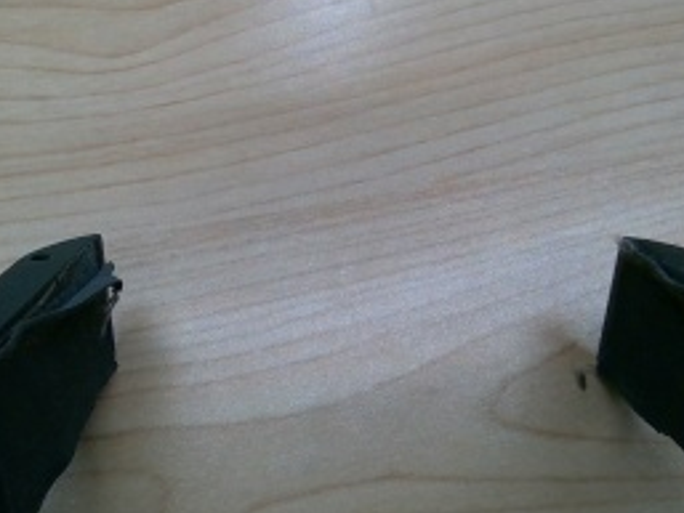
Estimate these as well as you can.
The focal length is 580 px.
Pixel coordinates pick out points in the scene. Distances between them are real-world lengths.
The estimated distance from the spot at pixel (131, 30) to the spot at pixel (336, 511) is 11.6 cm.
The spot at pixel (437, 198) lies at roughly 12.1 cm from the camera.
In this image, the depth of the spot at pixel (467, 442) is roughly 10.1 cm.
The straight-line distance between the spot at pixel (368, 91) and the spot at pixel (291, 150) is 2.3 cm.
